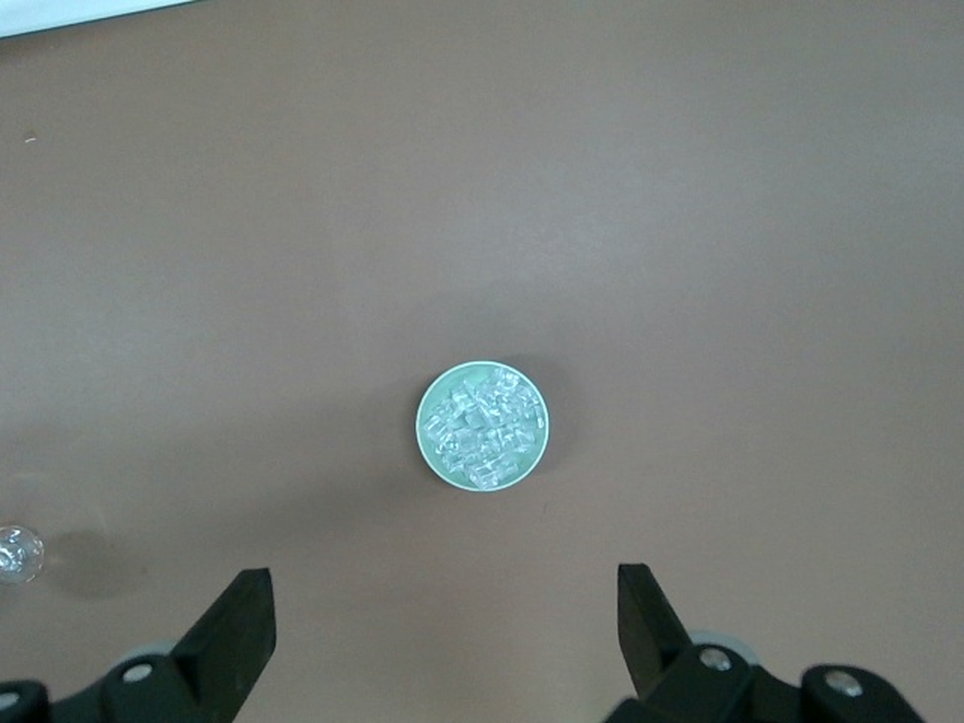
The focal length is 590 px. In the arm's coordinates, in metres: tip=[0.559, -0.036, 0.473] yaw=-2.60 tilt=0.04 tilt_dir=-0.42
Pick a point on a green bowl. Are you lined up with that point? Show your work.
Green bowl: at (473, 372)
Where the gripper would land: (479, 385)
Error right in the picture ≈ -0.006 m
Error up in the picture ≈ 0.014 m
Picture right, in the arm's axes = (cos(yaw), sin(yaw)) = (cos(-2.60), sin(-2.60)) = (-0.857, -0.516)
Picture up, in the arm's axes = (-sin(yaw), cos(yaw)) = (0.516, -0.857)
Move = error right × picture right + error up × picture up = -0.006 × (-0.857, -0.516) + 0.014 × (0.516, -0.857) = (0.012, -0.009) m
Goal = tip + move = (0.559, -0.036) + (0.012, -0.009) = (0.571, -0.045) m
Length of the move = √(0.012² + (-0.009)²) = 0.015 m
Lined up (within 0.02 m)? 0.015 < 0.02, so yes
